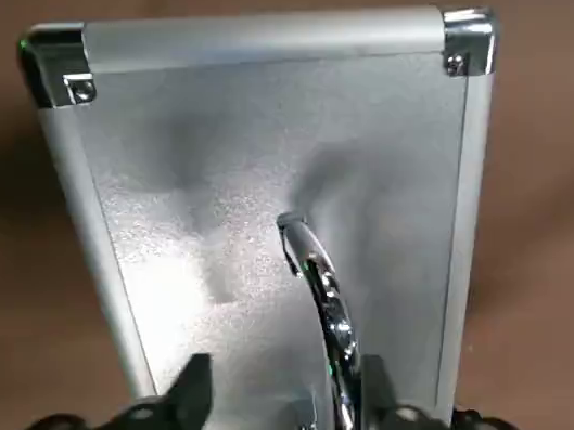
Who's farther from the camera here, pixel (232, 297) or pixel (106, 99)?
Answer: Pixel (232, 297).
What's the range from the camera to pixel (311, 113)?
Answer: Around 14.3 cm.
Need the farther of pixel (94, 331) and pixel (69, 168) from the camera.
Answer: Pixel (94, 331).
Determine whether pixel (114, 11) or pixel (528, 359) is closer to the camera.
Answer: Pixel (114, 11).
